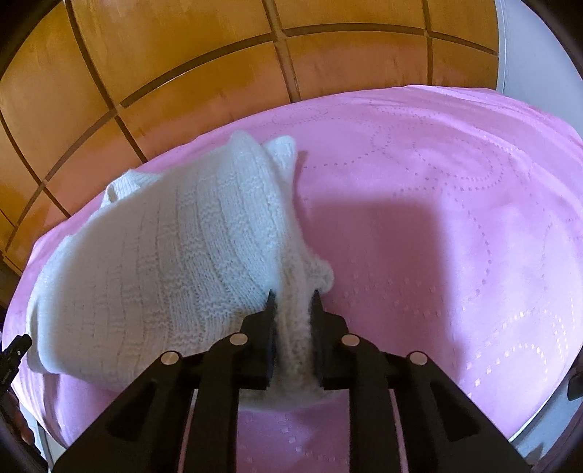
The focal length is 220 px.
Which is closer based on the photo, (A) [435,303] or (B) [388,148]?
(A) [435,303]

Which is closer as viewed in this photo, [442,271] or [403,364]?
[403,364]

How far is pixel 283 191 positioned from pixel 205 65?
1.374 feet

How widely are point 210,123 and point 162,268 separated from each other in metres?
0.426

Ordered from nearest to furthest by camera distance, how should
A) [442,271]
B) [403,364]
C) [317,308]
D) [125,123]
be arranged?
[403,364]
[317,308]
[442,271]
[125,123]

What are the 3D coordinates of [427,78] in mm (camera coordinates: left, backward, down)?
(-381, -405, -447)

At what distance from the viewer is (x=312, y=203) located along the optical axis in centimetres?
18.2

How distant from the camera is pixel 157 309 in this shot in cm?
12.0

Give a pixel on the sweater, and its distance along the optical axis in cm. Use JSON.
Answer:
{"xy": [164, 262], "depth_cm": 13.2}

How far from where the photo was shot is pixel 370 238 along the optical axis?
5.90 inches

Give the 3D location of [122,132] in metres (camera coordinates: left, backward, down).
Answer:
(0.403, -0.379, -0.261)

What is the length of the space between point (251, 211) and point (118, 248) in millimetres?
119

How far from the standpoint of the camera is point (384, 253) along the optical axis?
140 mm

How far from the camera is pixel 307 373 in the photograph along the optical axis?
8.6 cm

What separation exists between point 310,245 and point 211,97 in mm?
434

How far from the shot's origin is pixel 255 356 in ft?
0.236

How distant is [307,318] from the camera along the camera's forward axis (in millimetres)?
100

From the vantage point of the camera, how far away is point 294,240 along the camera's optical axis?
5.02 inches
